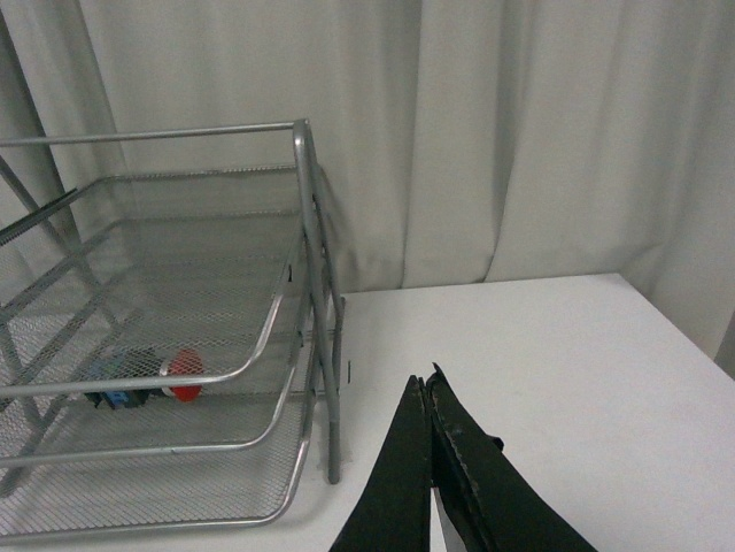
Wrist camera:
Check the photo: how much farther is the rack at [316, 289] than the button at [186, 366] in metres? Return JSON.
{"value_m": 0.095}

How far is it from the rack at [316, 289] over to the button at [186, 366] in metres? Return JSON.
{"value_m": 0.128}

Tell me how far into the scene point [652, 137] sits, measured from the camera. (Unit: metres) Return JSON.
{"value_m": 0.525}

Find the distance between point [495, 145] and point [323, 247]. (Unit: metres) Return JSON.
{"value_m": 0.234}

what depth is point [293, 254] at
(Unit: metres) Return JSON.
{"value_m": 0.332}

